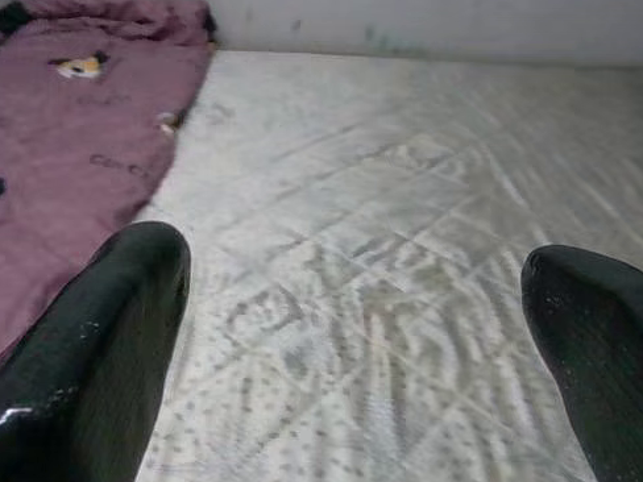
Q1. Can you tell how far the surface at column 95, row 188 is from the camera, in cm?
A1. 75.0 cm

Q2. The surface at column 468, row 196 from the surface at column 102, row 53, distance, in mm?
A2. 852 mm

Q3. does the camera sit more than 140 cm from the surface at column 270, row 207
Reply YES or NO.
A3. NO

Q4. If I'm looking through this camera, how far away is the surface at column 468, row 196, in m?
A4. 0.847 m

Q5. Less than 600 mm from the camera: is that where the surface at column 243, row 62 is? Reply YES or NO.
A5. NO

